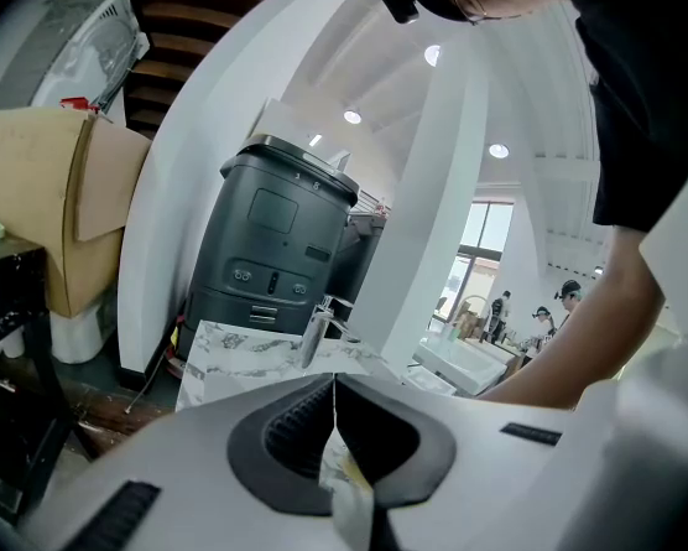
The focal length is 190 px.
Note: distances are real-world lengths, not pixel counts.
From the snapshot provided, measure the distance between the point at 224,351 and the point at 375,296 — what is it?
53.5cm

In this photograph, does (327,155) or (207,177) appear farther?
(327,155)

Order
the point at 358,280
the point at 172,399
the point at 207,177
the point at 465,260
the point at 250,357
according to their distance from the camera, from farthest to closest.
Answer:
the point at 465,260 → the point at 358,280 → the point at 207,177 → the point at 172,399 → the point at 250,357

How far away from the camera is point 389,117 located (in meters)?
4.16

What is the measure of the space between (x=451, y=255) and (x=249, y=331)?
697mm

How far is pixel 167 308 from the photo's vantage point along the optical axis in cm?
63.8

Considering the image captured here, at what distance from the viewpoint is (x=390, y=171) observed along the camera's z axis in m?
4.81

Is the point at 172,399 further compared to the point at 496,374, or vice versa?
the point at 496,374

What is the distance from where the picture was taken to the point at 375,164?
4.65 metres

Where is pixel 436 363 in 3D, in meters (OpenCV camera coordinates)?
(0.387, 0.361, 0.695)

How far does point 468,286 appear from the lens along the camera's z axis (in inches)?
197.84

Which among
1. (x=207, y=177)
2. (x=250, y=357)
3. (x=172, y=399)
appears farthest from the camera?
(x=207, y=177)

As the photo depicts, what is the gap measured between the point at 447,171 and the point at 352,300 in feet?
2.61

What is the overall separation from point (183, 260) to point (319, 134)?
4.65 meters

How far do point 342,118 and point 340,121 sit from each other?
121 mm

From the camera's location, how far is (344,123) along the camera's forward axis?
4.08 meters

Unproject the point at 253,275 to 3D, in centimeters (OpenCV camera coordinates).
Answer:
(-32.2, -0.1, 62.0)

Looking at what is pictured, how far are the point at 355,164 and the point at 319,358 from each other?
5121 mm

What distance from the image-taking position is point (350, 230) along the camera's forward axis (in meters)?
1.11

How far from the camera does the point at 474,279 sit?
4.93 m

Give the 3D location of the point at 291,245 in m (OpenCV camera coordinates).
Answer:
(-0.194, -0.111, 0.673)

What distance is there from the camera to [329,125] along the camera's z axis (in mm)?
3966

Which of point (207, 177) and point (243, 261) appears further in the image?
point (207, 177)
